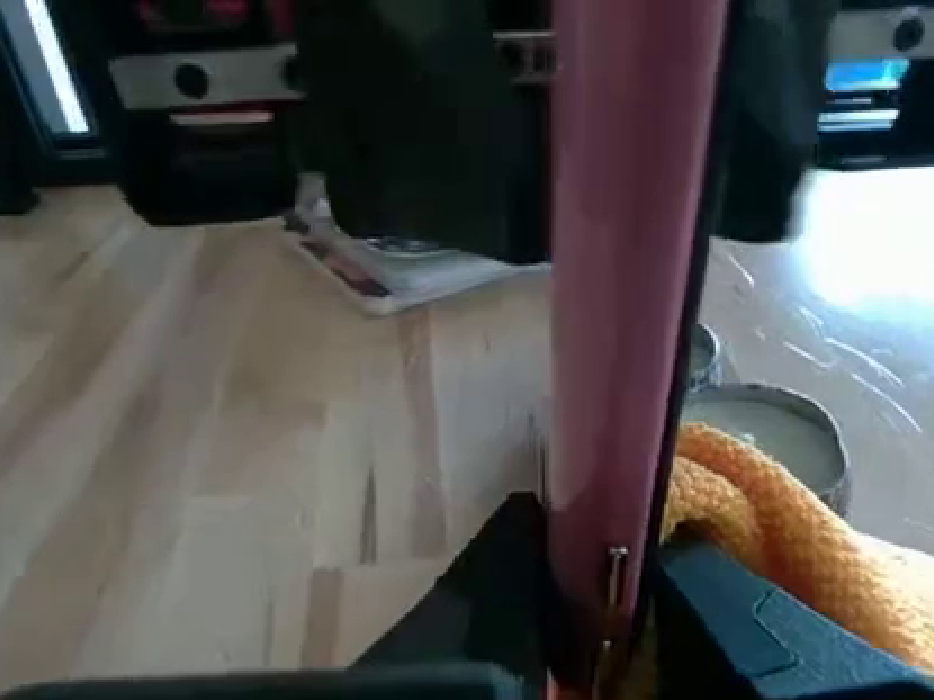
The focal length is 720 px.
Which way is the microfiber cloth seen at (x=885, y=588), left or right of the gripper jaws? right
How far away from the viewer does the microfiber cloth sit in inches? Round it. 4
